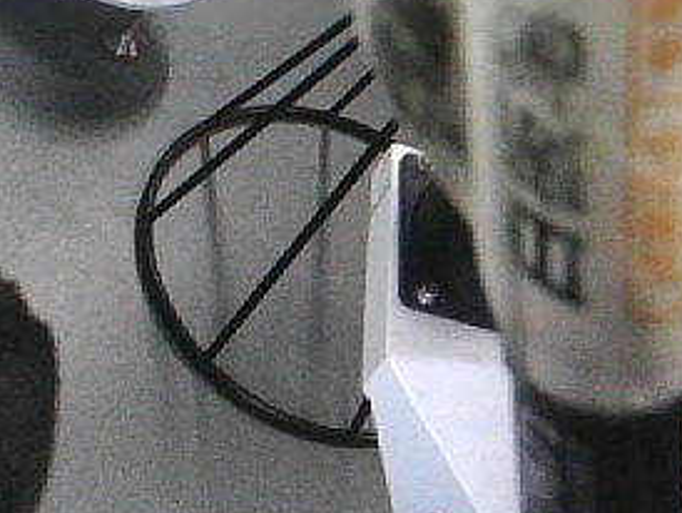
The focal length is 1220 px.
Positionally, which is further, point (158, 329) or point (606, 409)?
point (158, 329)

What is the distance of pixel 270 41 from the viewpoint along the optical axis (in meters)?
1.671

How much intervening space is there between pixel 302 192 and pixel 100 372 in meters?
0.369

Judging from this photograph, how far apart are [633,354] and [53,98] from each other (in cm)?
132.7

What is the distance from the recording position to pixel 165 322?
1332mm

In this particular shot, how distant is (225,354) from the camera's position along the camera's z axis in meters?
1.347

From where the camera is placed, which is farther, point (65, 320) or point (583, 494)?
point (65, 320)

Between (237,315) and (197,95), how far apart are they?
327 millimetres

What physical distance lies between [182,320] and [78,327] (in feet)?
0.367

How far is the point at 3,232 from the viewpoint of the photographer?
131.8 centimetres

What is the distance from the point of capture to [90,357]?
127.9 centimetres

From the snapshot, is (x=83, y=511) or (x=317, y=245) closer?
(x=83, y=511)

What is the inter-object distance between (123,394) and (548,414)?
3.612 feet

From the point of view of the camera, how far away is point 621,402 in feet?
0.650

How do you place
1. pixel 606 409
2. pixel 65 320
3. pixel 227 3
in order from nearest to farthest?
pixel 606 409, pixel 65 320, pixel 227 3

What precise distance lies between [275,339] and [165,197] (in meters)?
0.208

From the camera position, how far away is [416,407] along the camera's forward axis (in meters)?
0.487

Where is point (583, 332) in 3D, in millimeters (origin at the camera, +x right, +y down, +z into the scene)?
(38, 12, 194)

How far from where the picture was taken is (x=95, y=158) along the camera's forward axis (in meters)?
1.426

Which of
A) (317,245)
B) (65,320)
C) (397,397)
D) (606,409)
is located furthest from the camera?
(317,245)

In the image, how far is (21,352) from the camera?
0.103m

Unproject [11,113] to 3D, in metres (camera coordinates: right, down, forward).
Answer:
(-0.373, -0.164, 1.411)

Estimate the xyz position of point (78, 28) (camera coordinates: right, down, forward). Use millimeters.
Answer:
(-327, -284, 1529)
